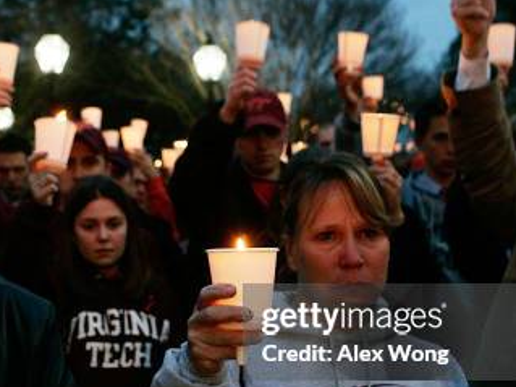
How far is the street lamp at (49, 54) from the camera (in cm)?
732.0
